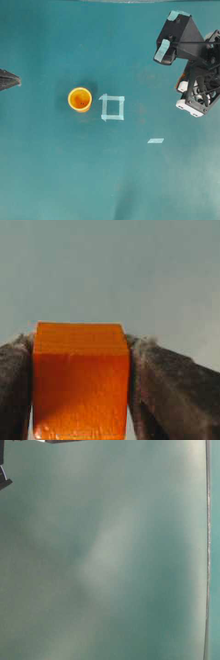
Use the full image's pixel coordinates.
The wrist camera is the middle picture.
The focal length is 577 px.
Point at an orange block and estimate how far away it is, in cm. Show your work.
Position in the image: (80, 390)
Endpoints: (34, 381), (130, 381)
Apparent span = 130 - 34 = 96 px
Physical span ~ 2.1 cm
Depth = focal length * physical span / apparent span = 577 * 2.1 / 96 = 12.6 cm
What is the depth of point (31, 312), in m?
0.321
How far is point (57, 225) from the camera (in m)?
0.305
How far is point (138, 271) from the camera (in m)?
0.313
